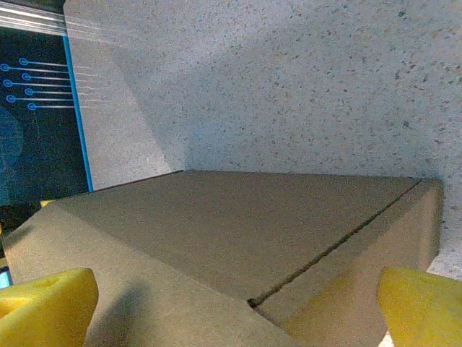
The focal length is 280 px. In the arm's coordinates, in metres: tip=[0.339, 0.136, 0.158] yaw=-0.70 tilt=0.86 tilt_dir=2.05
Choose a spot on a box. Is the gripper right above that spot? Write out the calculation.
Box: at (204, 258)
Spot straight below the gripper: (236, 281)
Gap right in the image ≈ -0.019 m
Gap up in the image ≈ 0.001 m
Image right, in the arm's axes = (cos(yaw), sin(yaw)) = (cos(-0.70), sin(-0.70)) = (0.765, -0.644)
Image up, in the arm's axes = (-sin(yaw), cos(yaw)) = (0.644, 0.765)
Move = gap right × image right + gap up × image up = -0.019 × (0.765, -0.644) + 0.001 × (0.644, 0.765) = (-0.014, 0.013) m
New position = tip + move = (0.339, 0.136) + (-0.014, 0.013) = (0.325, 0.149) m
Distance to move = √((-0.014)² + 0.013²) = 0.019 m
Lined up (within 0.02 m)? 0.019 < 0.02, so yes
